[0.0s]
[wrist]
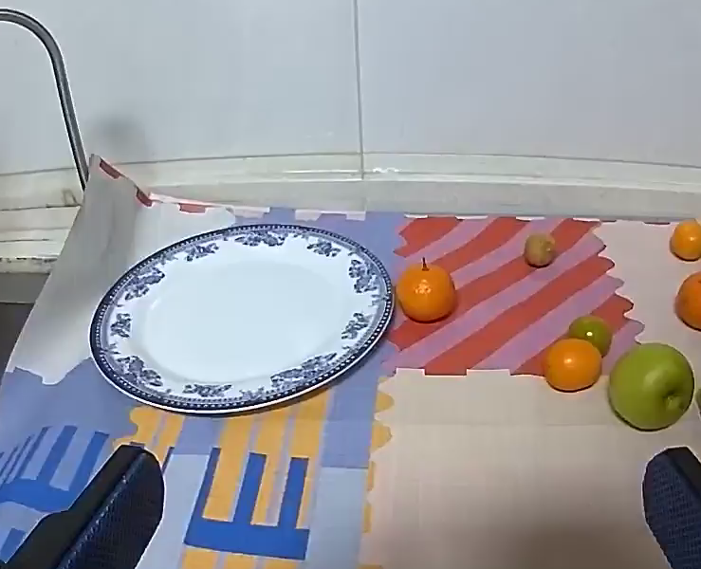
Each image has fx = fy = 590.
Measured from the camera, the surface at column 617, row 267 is 0.439 m away.
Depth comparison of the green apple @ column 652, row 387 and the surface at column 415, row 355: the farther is the surface at column 415, row 355.
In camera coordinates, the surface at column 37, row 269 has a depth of 0.530 m.
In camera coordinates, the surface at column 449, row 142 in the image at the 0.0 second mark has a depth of 0.489 m.
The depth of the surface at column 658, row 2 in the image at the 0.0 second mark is 0.388 m.
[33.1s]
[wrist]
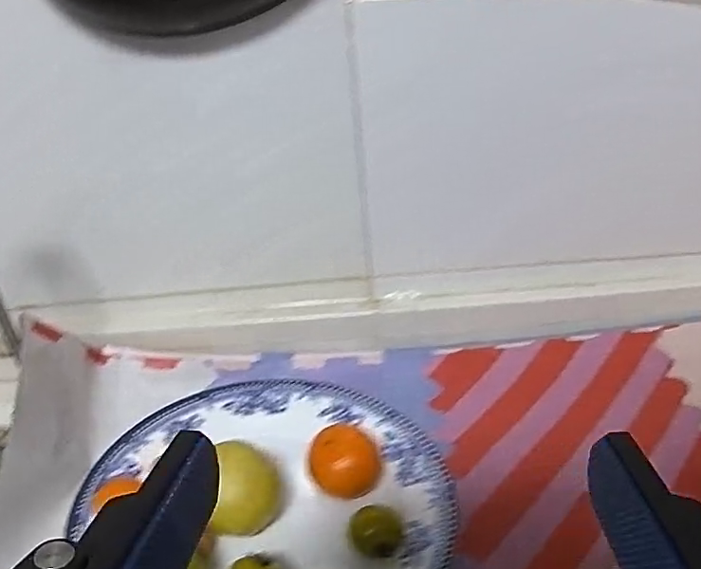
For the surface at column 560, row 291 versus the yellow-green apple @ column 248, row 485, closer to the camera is the yellow-green apple @ column 248, row 485.
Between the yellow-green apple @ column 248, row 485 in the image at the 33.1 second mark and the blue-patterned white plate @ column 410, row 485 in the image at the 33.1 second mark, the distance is 0.088 m.
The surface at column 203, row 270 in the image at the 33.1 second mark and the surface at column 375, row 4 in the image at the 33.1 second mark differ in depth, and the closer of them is the surface at column 375, row 4 in the image at the 33.1 second mark.
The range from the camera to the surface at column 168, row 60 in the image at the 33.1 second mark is 0.322 m.
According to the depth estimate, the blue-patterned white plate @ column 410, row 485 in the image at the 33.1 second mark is 0.306 m from the camera.
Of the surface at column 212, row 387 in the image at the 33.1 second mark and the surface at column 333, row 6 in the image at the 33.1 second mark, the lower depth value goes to the surface at column 333, row 6 in the image at the 33.1 second mark.
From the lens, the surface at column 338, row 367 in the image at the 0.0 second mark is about 0.349 m away.
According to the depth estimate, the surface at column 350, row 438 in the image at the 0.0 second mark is 0.317 m from the camera.
